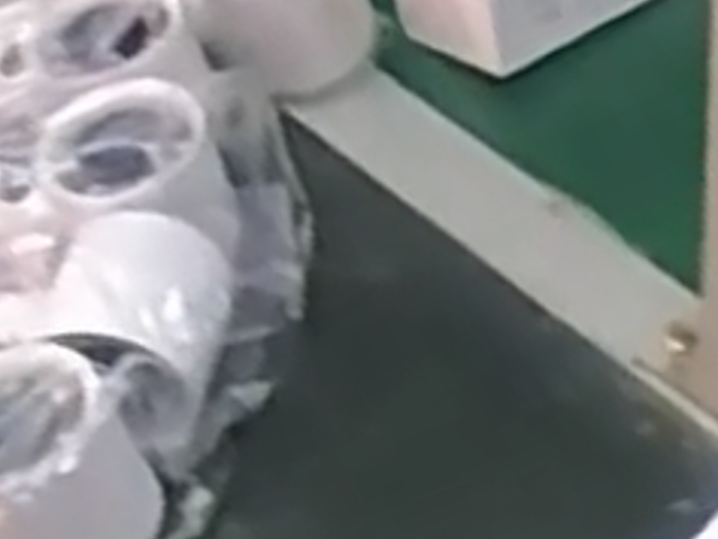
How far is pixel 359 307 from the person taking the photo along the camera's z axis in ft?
2.223

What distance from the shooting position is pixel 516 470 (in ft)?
2.061

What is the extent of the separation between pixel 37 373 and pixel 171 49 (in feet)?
0.499

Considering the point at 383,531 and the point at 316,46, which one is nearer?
the point at 383,531

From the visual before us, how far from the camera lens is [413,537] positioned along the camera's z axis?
0.627 meters

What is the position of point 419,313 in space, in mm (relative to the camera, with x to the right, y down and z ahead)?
(20, 15, 670)

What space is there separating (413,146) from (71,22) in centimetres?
13.0

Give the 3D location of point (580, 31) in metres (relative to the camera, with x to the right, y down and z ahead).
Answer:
(0.086, -0.093, 0.784)

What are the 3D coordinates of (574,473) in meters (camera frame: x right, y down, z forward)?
(0.067, 0.063, 0.622)

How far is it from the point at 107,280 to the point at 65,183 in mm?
62

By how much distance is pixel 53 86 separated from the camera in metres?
0.699

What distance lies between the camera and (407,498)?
0.634 metres

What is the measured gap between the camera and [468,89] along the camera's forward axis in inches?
32.61

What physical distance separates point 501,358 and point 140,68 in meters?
0.162

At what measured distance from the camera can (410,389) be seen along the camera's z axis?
655mm

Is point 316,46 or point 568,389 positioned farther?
point 316,46

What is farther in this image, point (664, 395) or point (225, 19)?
point (225, 19)

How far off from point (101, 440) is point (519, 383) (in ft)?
0.447

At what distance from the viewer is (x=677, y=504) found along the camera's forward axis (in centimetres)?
60.4

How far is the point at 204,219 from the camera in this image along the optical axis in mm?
658

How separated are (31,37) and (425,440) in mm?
210
